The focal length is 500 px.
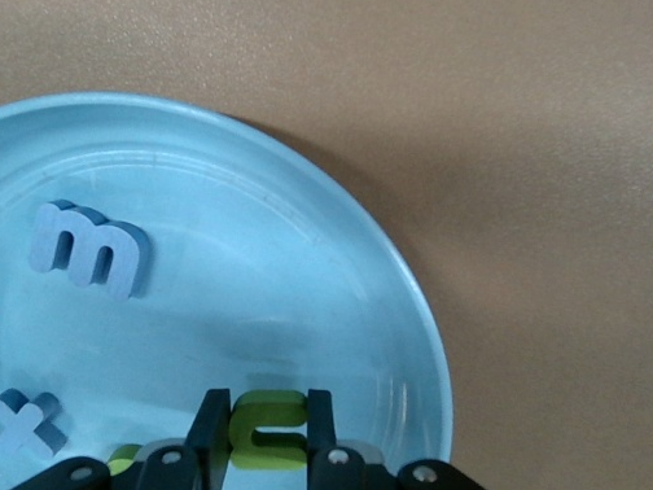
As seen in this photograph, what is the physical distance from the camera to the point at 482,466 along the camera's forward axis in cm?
18.1

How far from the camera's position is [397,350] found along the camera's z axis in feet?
0.52

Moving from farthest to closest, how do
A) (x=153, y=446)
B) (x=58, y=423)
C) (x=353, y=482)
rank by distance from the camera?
(x=58, y=423) > (x=153, y=446) > (x=353, y=482)

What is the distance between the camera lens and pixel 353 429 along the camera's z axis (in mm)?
173

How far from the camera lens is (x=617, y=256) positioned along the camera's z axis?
0.527ft

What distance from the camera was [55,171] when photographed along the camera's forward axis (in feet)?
0.51

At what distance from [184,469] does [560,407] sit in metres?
0.13

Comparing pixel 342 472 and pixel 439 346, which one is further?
pixel 439 346

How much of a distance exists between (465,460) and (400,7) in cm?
15.2

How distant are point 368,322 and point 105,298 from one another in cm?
9.0

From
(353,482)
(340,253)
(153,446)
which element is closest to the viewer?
(353,482)

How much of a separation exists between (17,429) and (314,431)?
0.12 meters

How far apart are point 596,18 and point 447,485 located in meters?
0.13

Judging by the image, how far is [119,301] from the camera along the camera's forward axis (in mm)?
167

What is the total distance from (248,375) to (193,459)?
5.8 centimetres

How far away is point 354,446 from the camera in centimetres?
14.2

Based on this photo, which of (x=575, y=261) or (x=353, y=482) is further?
(x=575, y=261)

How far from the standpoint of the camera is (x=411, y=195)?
158 mm

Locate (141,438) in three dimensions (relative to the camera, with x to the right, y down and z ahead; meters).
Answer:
(-0.068, 0.072, 0.181)

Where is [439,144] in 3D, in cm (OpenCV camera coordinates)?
(3.4, -3.0, 15.5)

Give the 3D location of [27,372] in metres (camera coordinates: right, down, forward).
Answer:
(-0.109, 0.047, 0.176)

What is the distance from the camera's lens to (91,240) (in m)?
0.16
